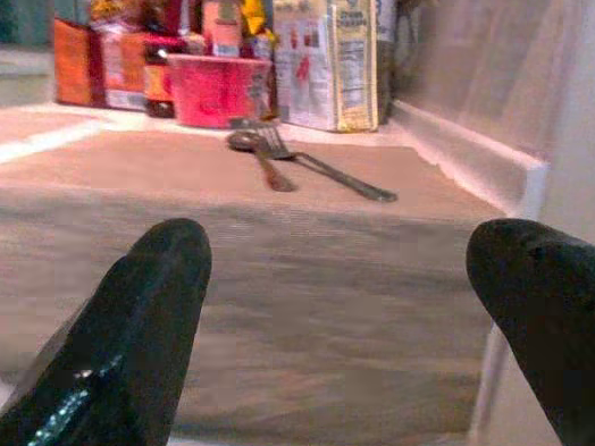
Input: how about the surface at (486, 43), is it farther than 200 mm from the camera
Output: Yes
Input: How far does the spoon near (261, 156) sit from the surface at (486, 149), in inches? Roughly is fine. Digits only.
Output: 7
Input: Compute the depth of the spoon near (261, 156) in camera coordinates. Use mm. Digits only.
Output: 387
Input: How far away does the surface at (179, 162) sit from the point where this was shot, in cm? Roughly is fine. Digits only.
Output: 35
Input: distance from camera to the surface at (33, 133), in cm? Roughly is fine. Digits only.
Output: 44
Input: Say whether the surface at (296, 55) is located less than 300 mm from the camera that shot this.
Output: No
